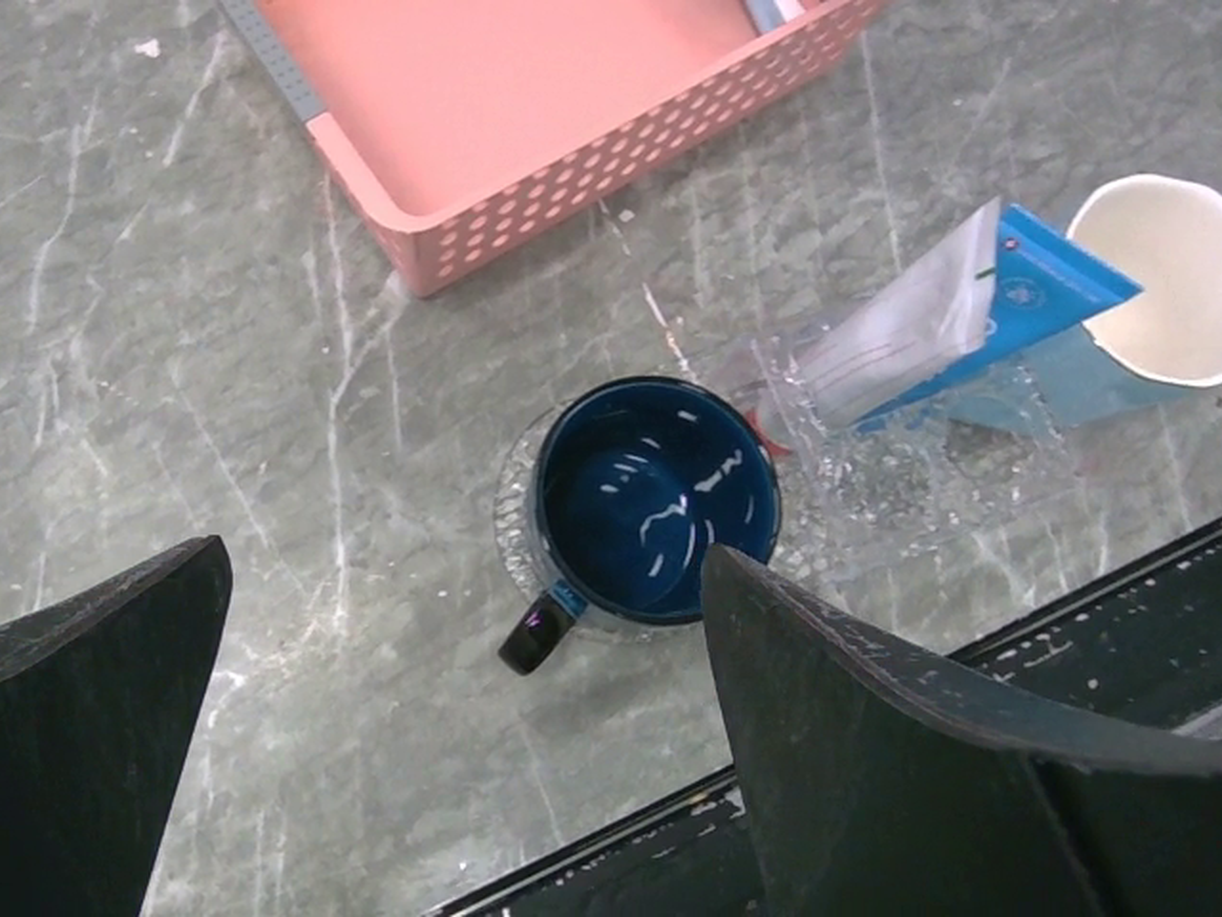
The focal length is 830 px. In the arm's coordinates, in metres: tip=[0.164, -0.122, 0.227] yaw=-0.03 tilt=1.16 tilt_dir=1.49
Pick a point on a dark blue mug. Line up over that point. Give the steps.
Dark blue mug: at (652, 476)
Going straight down, the gripper lands at: (433, 637)
Offset right in the image ≈ 0.095 m
Offset up in the image ≈ 0.071 m
Image right, in the arm's axes = (cos(yaw), sin(yaw)) = (cos(-0.03), sin(-0.03)) = (1.000, -0.030)
Image up, in the arm's axes = (-sin(yaw), cos(yaw)) = (0.030, 1.000)
Move = offset right × image right + offset up × image up = 0.095 × (1.000, -0.030) + 0.071 × (0.030, 1.000) = (0.097, 0.068) m
Goal = tip + move = (0.164, -0.122) + (0.097, 0.068) = (0.261, -0.054) m
Distance to move = √(0.097² + 0.068²) = 0.118 m
Lined up already (within 0.02 m)? 0.118 ≥ 0.02, so no
